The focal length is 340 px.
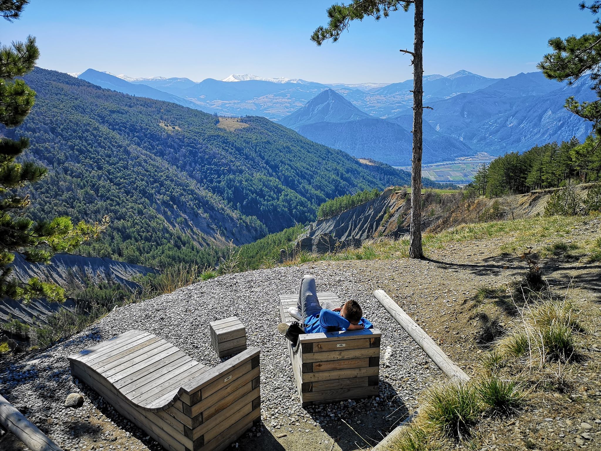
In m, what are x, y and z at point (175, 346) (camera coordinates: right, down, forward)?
(-1.87, 1.80, 5.13)

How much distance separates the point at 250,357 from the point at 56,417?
2715 millimetres

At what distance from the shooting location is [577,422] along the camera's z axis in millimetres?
2783

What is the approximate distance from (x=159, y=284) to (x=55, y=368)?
4713mm

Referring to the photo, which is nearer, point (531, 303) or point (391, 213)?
point (531, 303)

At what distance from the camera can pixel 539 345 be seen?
3.77m

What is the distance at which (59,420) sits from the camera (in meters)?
4.30

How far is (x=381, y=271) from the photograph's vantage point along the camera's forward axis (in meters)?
9.48

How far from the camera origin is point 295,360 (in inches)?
193

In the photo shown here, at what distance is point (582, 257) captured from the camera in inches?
269

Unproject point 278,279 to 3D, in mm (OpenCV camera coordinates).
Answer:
(-625, 1492, 9602)

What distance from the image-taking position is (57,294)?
761cm

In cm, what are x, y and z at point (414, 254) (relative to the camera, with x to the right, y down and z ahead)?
(336, 84, 1015)

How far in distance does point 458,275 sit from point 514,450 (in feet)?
19.0

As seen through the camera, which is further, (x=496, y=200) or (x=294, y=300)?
(x=496, y=200)

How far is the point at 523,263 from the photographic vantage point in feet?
25.4

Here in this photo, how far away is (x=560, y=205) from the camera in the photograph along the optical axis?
13.1 meters

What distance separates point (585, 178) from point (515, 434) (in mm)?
44089

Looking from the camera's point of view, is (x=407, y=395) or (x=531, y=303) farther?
(x=531, y=303)

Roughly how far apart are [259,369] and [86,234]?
575cm

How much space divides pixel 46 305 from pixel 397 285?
1981 inches

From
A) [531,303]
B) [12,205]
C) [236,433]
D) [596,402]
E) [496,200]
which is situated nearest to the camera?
[596,402]

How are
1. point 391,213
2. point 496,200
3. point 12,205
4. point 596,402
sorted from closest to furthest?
1. point 596,402
2. point 12,205
3. point 496,200
4. point 391,213
